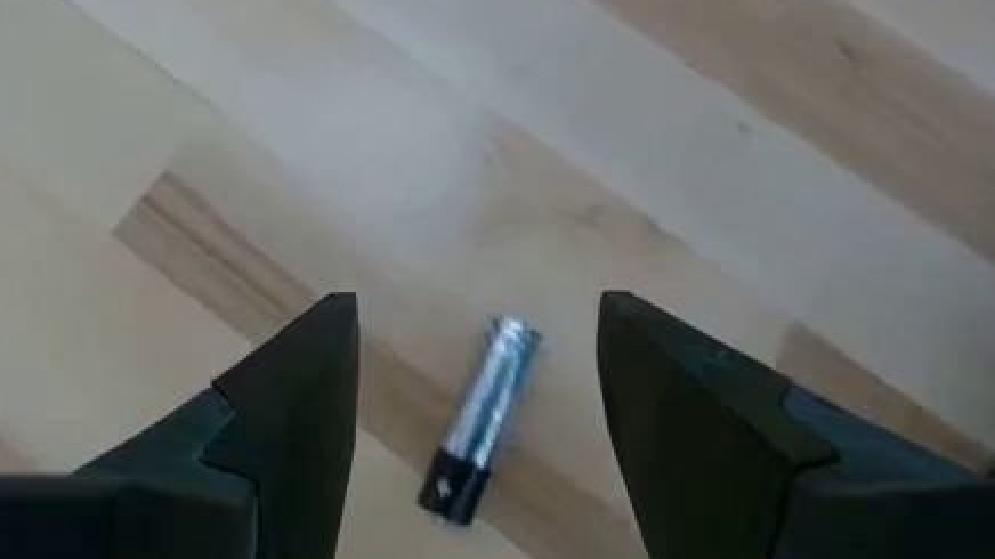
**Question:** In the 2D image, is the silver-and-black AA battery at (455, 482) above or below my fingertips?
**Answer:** Below.

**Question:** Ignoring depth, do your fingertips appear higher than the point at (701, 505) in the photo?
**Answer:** Yes.

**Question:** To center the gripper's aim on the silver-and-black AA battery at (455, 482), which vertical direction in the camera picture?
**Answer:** Down.

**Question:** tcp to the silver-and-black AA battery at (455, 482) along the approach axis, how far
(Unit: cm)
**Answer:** 4.7 centimeters.

